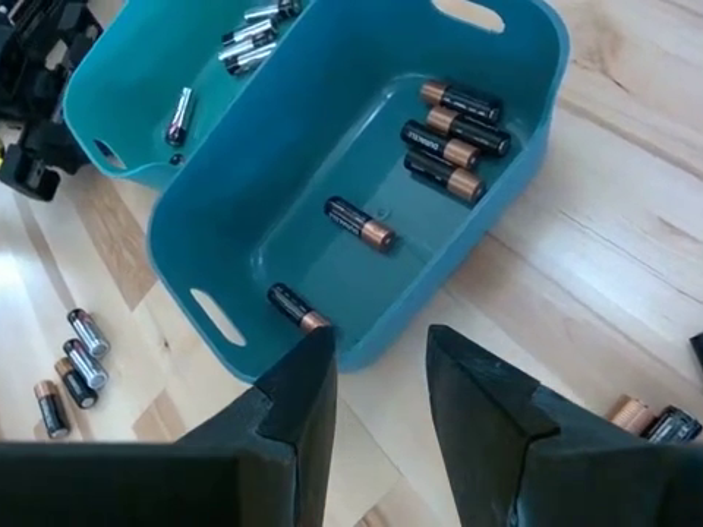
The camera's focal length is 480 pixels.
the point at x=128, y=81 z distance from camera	375 mm.
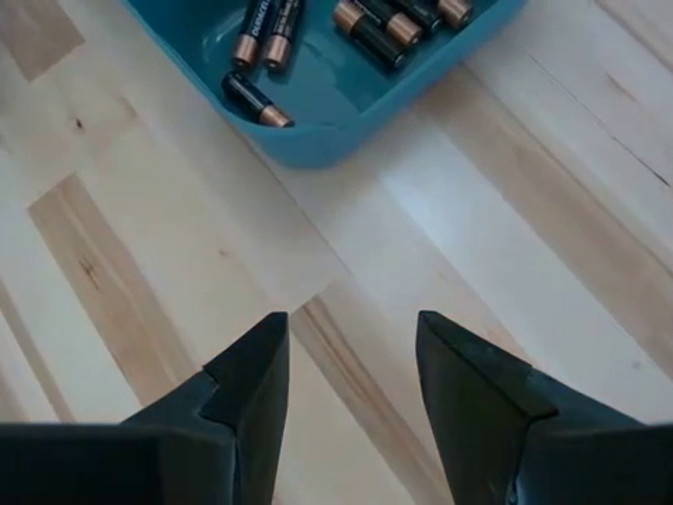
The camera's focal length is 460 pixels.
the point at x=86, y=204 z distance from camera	264 mm.
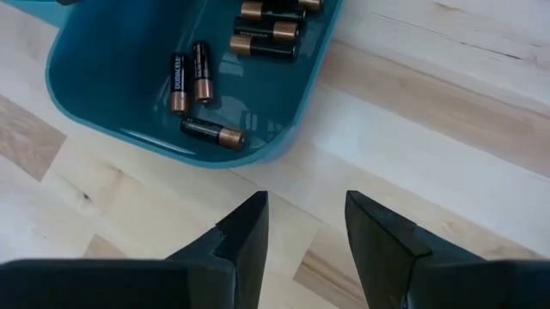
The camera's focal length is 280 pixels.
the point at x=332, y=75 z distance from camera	203 mm.
